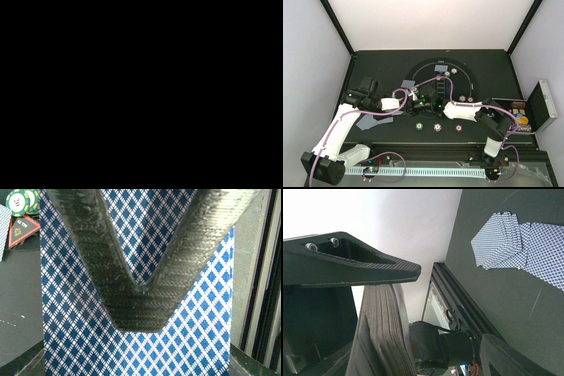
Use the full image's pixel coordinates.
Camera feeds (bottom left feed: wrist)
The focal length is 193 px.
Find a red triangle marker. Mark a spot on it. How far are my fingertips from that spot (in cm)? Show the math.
Where the fingertips would meet: pixel (134, 336), depth ≈ 9.6 cm
Red triangle marker: pixel (22, 229), depth ≈ 28.4 cm
Forward = object depth − fingertip depth = 28.4 − 9.6 = 18.8 cm
Right of the fingertips ≈ -16.5 cm
Down from the fingertips ≈ -9.3 cm
Straight-line distance = √(forward² + right² + down²) = √(18.8² + (-16.5)² + (-9.3)²) = 26.7 cm
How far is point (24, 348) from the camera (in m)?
0.30
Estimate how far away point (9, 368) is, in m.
0.06
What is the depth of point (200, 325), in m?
0.07
